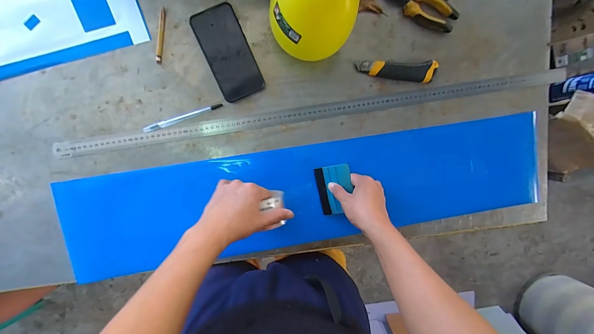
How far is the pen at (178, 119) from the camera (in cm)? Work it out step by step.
Opposite edges: (143, 130), (223, 105)
True span across the view ≈ 15.6 cm
Span in the image = √((223 − 143)² + (130 − 105)²) = 84 px
Focal length ≈ 280 px
Depth = focal length × true span / span in the image = 280 × 15.6 / 84 = 52.0 cm
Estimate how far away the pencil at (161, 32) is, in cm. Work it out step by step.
Opposite edges: (163, 7), (158, 64)
True span across the view ≈ 10.3 cm
Span in the image = √((163 − 158)² + (64 − 7)²) = 57 px
Depth = focal length × true span / span in the image = 280 × 10.3 / 57 = 50.6 cm
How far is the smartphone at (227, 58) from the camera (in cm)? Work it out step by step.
Opposite edges: (207, 8), (245, 97)
True span across the view ≈ 17.8 cm
Span in the image = √((245 − 207)² + (97 − 8)²) = 97 px
Depth = focal length × true span / span in the image = 280 × 17.8 / 97 = 51.4 cm
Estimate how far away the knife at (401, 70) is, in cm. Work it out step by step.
Opposite edges: (354, 67), (438, 66)
True span across the view ≈ 16.4 cm
Span in the image = √((438 − 354)² + (67 − 66)²) = 84 px
Depth = focal length × true span / span in the image = 280 × 16.4 / 84 = 54.7 cm
